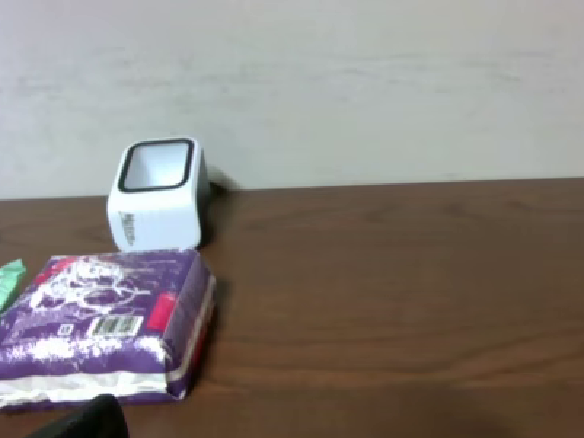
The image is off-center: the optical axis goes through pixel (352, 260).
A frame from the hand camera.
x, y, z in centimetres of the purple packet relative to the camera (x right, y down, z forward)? -15.9, 4.6, 29.6
